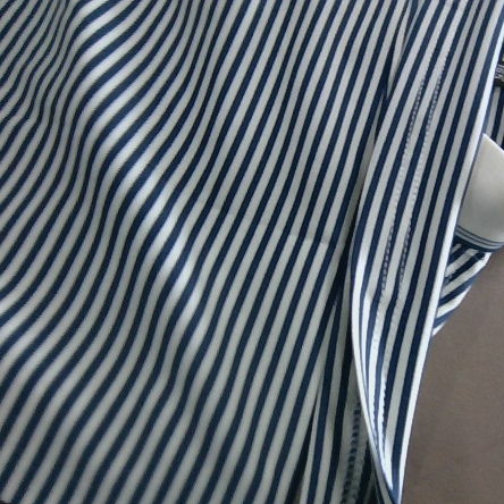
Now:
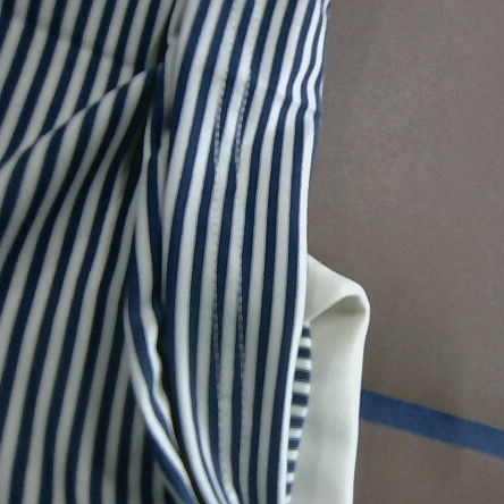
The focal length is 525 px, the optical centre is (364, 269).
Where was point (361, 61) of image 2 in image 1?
out of view
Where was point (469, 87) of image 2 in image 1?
out of view
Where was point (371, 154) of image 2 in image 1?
out of view
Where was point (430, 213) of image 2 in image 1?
out of view
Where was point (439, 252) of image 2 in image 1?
out of view
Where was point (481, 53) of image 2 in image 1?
out of view
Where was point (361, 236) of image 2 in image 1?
out of view
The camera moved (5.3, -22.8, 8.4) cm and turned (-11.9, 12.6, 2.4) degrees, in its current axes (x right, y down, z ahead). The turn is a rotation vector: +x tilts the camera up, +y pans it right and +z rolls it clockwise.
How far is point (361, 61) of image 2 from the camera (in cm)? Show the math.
In image 1: out of view, so can't triangulate
Depth by eye ≈ 19.6 cm
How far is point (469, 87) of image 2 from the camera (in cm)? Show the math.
In image 1: out of view, so can't triangulate
Depth by eye ≈ 21.3 cm
